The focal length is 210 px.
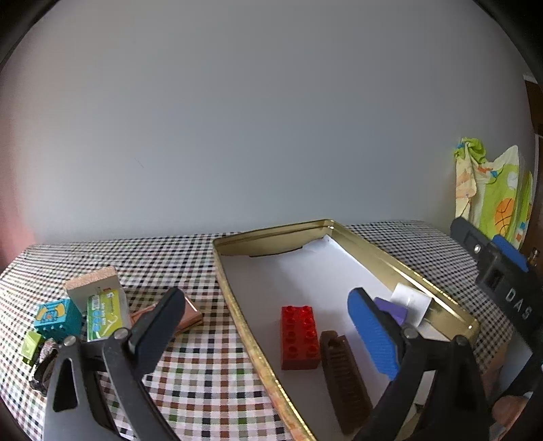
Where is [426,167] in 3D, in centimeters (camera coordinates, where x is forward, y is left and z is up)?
(43.1, -43.4, 16.9)

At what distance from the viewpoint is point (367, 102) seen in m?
0.352

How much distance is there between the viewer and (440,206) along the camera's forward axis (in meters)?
0.496

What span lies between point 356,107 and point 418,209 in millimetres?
351

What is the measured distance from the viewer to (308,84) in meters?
0.329

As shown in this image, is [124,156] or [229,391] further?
[124,156]

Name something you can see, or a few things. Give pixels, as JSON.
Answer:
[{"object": "teal brick", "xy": [58, 317]}, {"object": "cork-topped block", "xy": [92, 280]}, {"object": "brown comb", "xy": [343, 377]}, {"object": "copper box", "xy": [190, 314]}, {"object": "green-labelled clear case", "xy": [104, 312]}, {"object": "gold tin tray", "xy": [235, 307]}]

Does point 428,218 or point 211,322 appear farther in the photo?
point 428,218

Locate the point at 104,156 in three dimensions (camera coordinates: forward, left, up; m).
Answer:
(0.328, 0.351, 0.157)

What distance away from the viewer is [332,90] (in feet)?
1.104

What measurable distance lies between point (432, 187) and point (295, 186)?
42.7 cm

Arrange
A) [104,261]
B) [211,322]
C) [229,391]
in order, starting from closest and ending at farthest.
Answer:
[229,391] → [211,322] → [104,261]

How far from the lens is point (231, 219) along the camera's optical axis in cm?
43.5

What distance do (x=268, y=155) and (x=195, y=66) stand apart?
234 mm

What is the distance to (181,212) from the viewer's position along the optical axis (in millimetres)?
410

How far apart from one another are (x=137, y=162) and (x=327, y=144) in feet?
1.278

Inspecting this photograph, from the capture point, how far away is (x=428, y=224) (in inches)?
20.55

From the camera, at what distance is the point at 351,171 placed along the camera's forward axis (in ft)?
1.395
